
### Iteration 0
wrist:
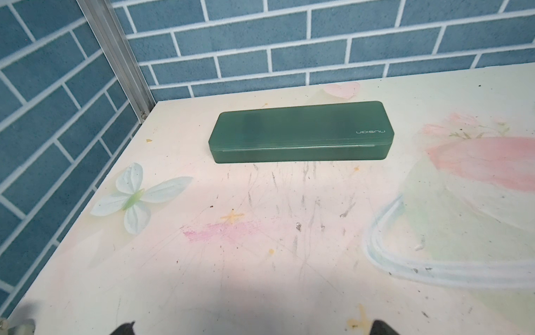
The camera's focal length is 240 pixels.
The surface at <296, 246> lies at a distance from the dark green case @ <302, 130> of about 12.6 cm.

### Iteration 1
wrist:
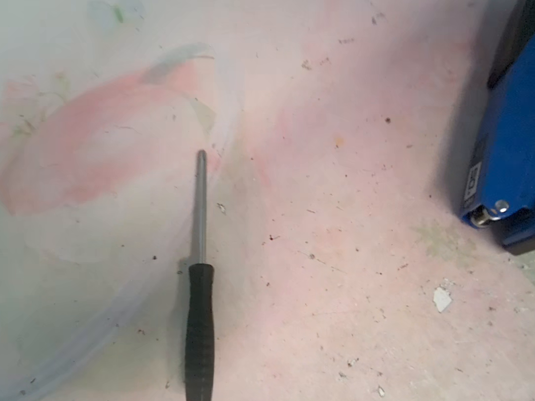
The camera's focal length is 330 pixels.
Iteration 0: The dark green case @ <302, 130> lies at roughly 27.4 cm from the camera.

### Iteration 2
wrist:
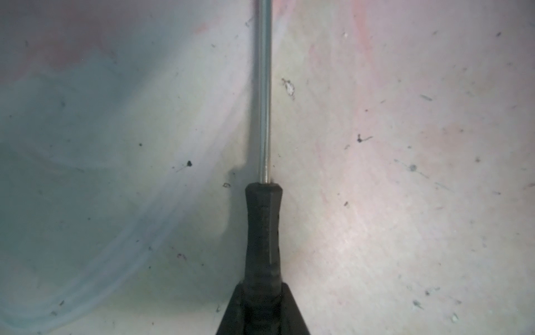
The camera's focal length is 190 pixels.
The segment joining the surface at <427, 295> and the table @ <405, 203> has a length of 4.8 cm.
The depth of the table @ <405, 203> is 8.6 cm.
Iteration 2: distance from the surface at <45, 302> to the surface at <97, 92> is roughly 11.2 cm
